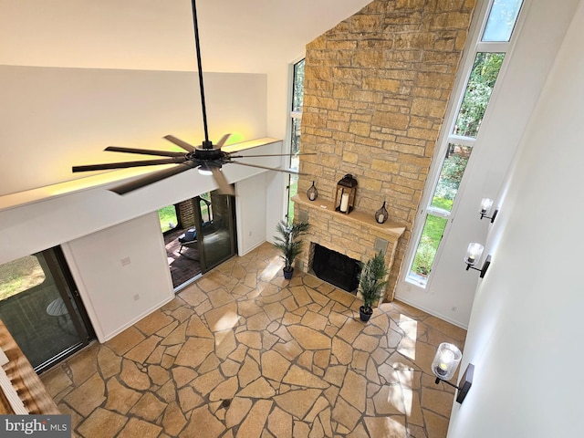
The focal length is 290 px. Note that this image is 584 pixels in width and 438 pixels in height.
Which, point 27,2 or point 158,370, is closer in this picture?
point 27,2

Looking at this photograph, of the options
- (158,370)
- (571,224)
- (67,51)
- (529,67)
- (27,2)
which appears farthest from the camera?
(158,370)

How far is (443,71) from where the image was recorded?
4371mm

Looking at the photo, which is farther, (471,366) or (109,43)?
(109,43)

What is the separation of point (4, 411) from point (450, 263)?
20.3ft

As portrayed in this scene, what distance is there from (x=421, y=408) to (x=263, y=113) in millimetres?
6516

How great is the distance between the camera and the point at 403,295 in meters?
6.36

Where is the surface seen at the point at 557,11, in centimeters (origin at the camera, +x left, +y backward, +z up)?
(-342, -371, 267)

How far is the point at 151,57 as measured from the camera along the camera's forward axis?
13.0 ft

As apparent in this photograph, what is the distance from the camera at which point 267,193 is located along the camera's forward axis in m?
7.81

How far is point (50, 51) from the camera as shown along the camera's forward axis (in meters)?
3.18

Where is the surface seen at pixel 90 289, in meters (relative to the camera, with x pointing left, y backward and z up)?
(3.31, -4.73, -1.16)

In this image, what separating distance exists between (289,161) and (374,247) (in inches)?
117

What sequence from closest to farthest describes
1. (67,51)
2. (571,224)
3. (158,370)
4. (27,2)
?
(571,224) → (27,2) → (67,51) → (158,370)

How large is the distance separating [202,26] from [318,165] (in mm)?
3292

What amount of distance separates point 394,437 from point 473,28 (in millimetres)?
5988

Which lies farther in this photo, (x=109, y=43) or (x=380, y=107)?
(x=380, y=107)

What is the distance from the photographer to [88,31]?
310 cm

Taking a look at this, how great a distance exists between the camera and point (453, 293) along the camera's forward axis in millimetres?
5719

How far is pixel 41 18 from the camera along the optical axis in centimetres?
272

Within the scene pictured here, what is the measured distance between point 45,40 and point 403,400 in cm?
654

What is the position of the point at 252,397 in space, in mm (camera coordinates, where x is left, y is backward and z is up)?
(611, -4434, -2747)

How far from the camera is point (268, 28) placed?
14.3ft
